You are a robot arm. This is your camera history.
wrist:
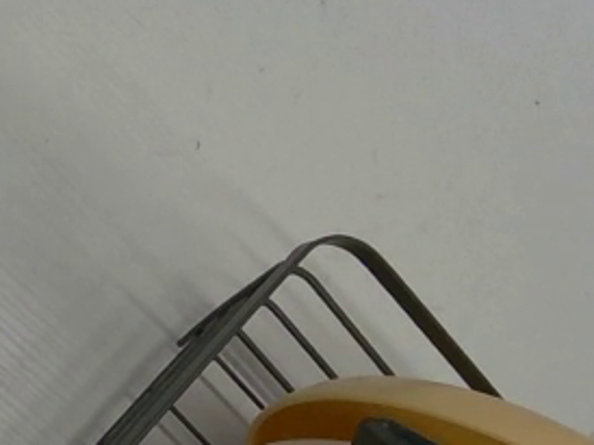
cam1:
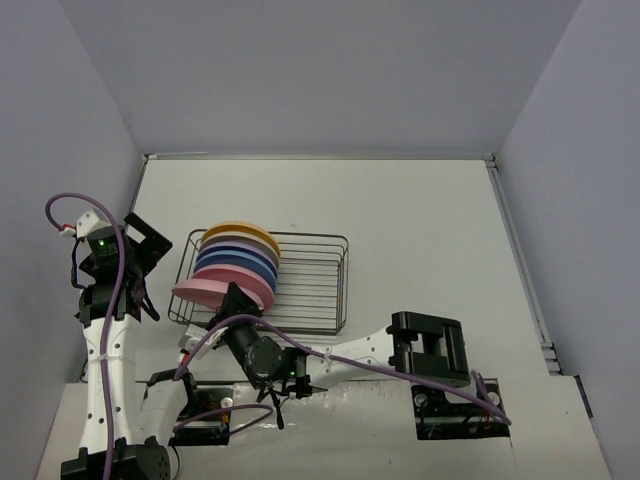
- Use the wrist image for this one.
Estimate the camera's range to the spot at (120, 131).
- About 15.1 inches.
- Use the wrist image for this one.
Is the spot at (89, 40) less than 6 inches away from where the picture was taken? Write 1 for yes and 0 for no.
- 0
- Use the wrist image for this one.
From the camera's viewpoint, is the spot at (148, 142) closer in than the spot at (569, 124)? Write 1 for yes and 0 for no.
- 1
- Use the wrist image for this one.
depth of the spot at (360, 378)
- About 11.1 inches.
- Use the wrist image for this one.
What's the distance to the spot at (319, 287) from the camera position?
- About 16.4 inches.
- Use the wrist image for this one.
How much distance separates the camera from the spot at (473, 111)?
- About 19.7 inches.
